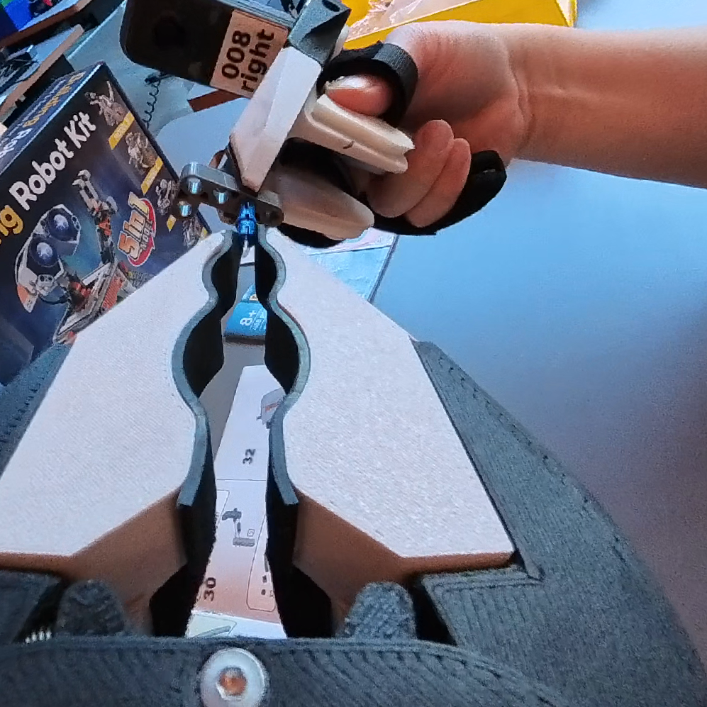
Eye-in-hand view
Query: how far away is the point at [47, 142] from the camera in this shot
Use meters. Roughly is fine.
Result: 0.35 meters.
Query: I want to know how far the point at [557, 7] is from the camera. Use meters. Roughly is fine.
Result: 0.52 meters.
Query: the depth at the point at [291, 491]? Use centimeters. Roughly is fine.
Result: 7 centimeters.
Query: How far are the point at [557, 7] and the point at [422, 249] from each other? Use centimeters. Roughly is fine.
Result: 26 centimeters.
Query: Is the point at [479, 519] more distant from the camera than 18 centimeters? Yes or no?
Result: No.
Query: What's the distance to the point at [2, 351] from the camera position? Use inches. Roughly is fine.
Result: 13 inches.
